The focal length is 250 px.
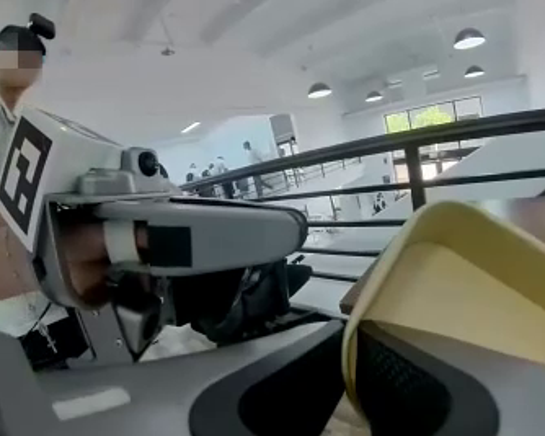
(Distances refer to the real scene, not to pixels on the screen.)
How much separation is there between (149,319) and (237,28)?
5099 mm

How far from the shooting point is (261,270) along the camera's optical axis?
1.145 m

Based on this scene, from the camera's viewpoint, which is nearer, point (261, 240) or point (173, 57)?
point (261, 240)

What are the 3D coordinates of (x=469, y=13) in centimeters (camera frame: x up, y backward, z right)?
(389.5, -271.5, 330.4)

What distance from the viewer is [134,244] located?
12.9cm

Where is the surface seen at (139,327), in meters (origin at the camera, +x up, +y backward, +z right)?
(-0.067, -0.152, -0.086)

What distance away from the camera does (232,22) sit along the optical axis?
12.042ft

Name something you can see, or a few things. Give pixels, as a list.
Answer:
- pale yellow container (490, 298)

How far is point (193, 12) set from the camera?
321.2 centimetres

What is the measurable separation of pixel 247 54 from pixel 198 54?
3.412 feet

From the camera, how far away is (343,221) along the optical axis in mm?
1262

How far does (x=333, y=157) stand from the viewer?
112.1cm

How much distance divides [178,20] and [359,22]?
315.9 cm

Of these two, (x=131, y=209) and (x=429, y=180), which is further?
(x=429, y=180)

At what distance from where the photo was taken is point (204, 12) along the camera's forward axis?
3294mm

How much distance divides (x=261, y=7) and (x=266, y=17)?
293mm

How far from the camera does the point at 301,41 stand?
4.396 metres

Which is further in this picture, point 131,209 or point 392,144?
point 392,144
